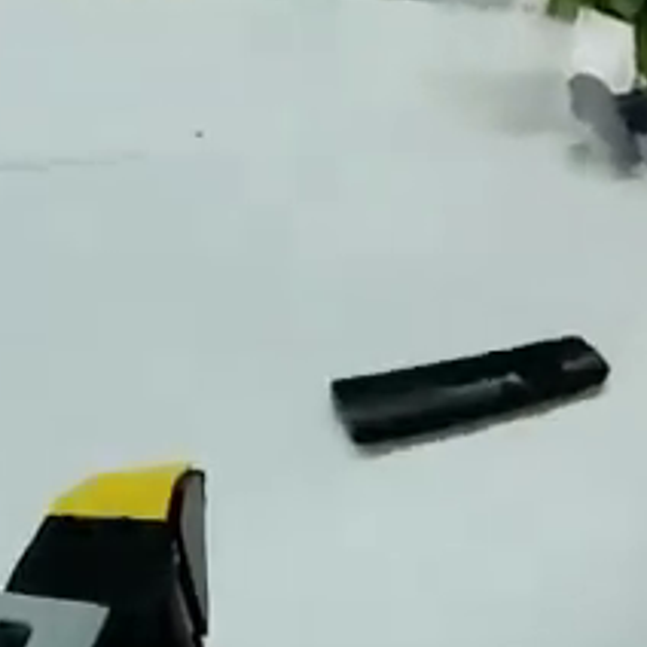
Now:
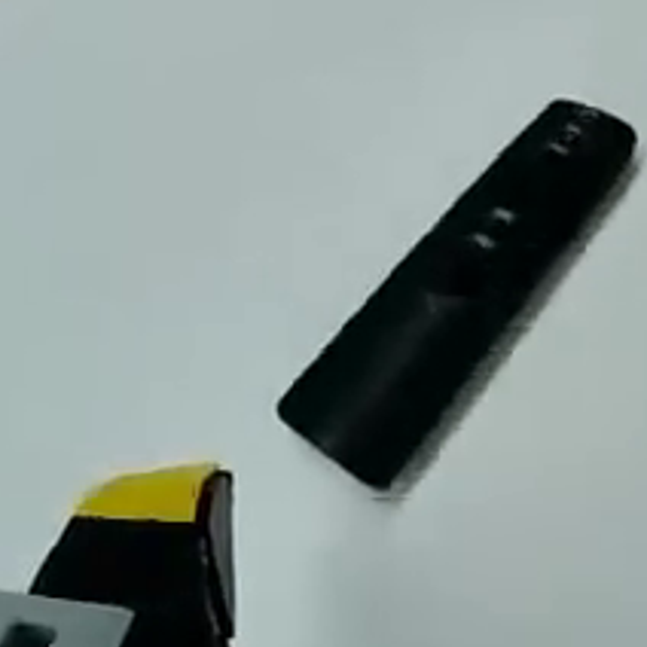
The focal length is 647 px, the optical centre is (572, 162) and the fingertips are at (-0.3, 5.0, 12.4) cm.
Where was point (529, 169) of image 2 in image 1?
[539, 362]
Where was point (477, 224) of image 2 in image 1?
[491, 367]
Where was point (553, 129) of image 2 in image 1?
[567, 351]
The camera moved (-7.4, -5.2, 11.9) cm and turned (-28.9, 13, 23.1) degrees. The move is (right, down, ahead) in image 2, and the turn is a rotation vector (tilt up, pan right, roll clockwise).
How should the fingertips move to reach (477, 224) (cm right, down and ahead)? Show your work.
Match in image 1: (491, 367)
Lens distortion: too large to triangulate
Estimated depth ≈ 20.2 cm
Right of the camera = (x − centre x) × depth / focal length = (477 − 572) × 20.2 / 647 = -3.0 cm
Down from the camera = (y − centre y) × depth / focal length = (224 − 162) × 20.2 / 647 = 1.9 cm
From the fingertips = (right, down, depth) − fingertips = (-3.0, 1.9, 20.2) − (-0.3, 5.0, 12.4) = (-2.7, -3.1, 7.8) cm
Between the fingers? no
